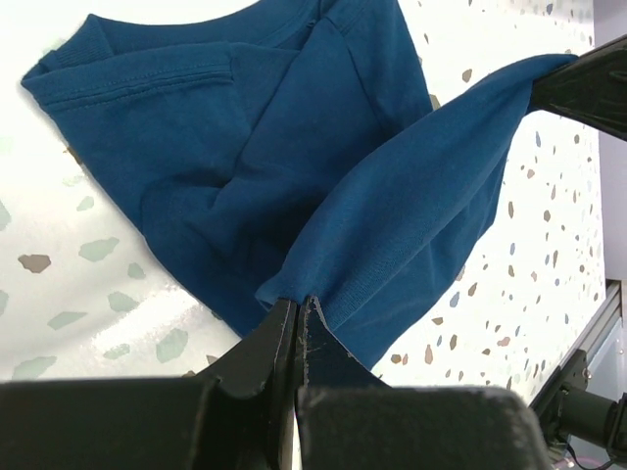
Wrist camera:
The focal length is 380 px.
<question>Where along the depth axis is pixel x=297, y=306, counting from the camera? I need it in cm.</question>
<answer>12.6 cm.</answer>
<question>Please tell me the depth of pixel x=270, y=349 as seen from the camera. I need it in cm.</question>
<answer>9.0 cm.</answer>
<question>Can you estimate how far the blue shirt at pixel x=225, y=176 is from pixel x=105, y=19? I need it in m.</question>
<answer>0.089 m.</answer>
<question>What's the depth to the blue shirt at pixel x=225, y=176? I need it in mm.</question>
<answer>208 mm.</answer>
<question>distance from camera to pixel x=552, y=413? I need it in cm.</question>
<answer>51.1 cm.</answer>
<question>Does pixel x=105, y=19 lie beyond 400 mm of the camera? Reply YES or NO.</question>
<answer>NO.</answer>
